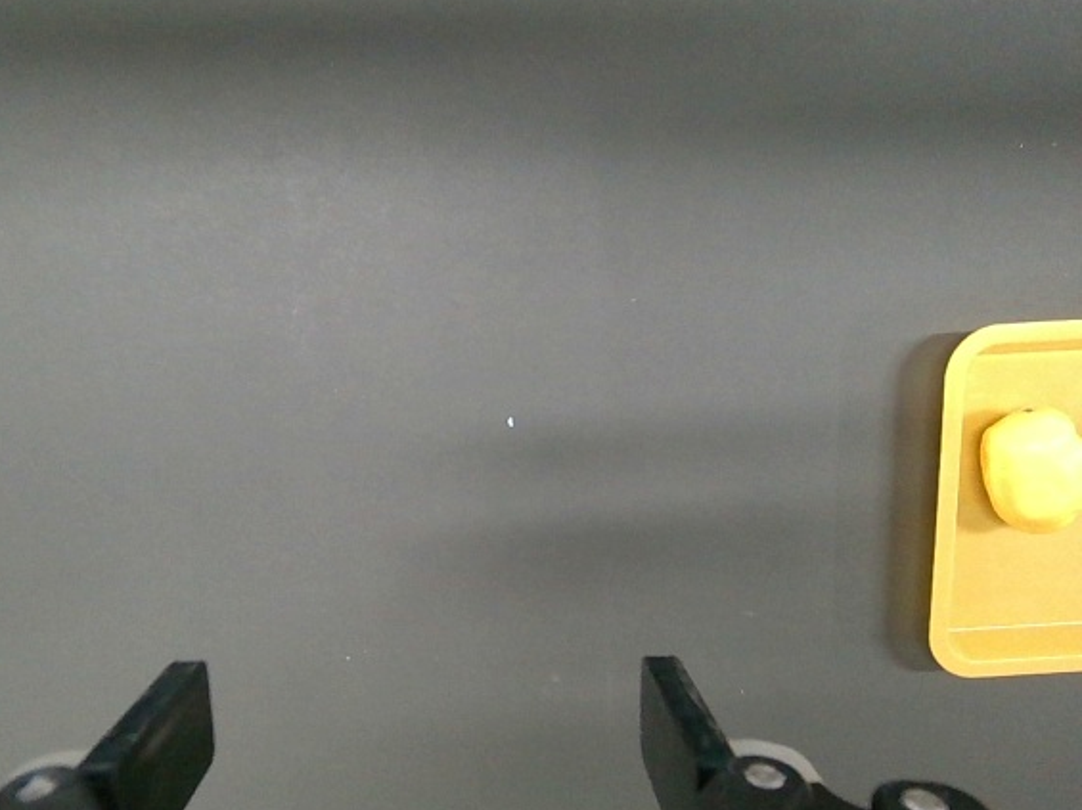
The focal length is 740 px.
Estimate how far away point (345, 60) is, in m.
0.492
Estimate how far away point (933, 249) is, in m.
0.523
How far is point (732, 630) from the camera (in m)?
0.569
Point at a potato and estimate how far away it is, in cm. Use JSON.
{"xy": [1029, 470], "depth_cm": 50.3}
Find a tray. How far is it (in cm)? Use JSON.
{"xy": [977, 638], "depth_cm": 56.5}
